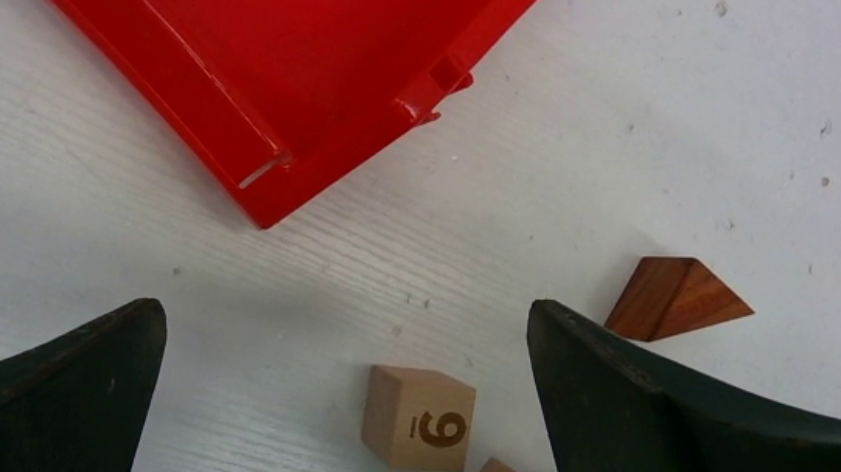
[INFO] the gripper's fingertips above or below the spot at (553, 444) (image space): above
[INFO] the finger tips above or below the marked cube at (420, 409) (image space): above
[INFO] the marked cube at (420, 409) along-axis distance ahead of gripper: 0.6 inches
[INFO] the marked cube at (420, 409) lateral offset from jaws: 1.0 inches right
